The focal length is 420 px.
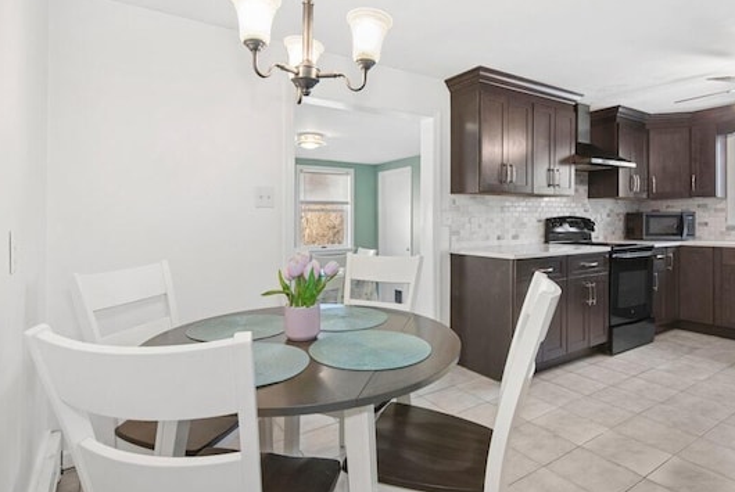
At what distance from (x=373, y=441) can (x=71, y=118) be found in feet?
6.86

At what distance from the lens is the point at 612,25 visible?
2.37 m

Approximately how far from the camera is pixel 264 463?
1200 millimetres

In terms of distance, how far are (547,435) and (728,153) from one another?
13.1ft

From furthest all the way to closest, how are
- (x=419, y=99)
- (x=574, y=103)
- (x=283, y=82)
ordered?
(x=574, y=103)
(x=419, y=99)
(x=283, y=82)

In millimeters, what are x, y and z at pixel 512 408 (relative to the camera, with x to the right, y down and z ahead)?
(362, 402, 1055)

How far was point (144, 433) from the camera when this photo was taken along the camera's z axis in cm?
138

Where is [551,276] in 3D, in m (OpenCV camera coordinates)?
(1.39, 0.23, 3.15)

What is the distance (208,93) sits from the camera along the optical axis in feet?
7.86

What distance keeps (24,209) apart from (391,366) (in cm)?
138

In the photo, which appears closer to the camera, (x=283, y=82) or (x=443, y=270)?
(x=283, y=82)

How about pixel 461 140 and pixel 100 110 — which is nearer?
pixel 100 110

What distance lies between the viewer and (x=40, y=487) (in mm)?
1683

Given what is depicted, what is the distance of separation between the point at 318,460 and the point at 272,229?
1.63 m

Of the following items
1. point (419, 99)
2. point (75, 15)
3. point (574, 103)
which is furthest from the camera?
point (574, 103)

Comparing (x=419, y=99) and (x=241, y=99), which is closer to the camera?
(x=241, y=99)

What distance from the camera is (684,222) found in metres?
4.46

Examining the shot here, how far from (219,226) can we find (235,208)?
14 centimetres

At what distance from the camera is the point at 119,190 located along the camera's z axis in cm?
220

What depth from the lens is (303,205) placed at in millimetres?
6894

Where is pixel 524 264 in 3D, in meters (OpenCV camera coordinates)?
(1.14, 0.13, 3.00)

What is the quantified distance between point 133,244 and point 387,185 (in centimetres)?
532

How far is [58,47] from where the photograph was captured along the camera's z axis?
2036 mm
